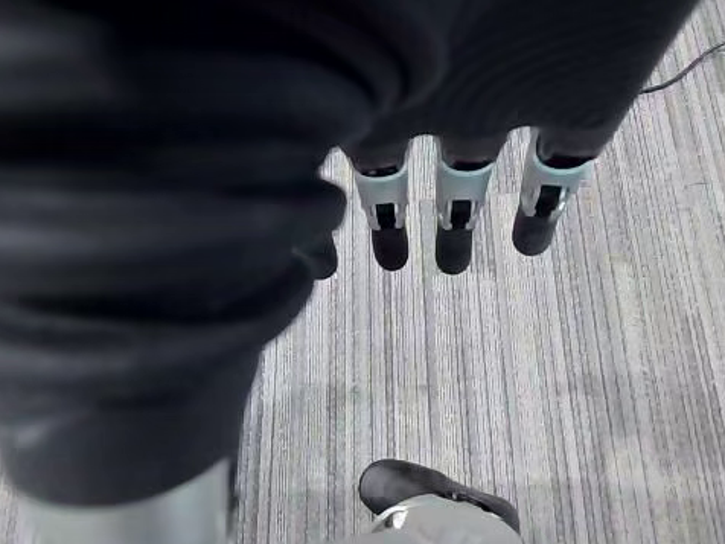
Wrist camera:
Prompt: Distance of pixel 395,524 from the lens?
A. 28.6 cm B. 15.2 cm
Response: A

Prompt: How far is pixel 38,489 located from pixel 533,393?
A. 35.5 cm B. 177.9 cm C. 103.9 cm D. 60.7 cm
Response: D

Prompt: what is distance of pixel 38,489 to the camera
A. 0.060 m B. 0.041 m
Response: A

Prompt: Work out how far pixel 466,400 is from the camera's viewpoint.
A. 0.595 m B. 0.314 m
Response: A

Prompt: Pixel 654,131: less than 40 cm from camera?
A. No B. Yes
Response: A

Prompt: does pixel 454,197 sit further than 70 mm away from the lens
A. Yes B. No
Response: A

